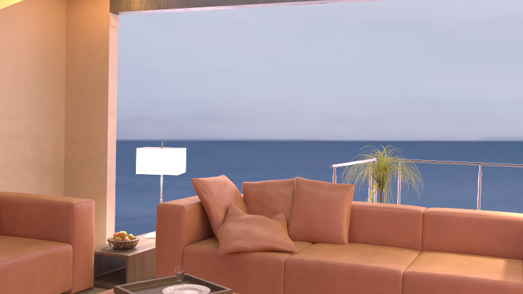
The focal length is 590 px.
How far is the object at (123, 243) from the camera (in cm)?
444.8
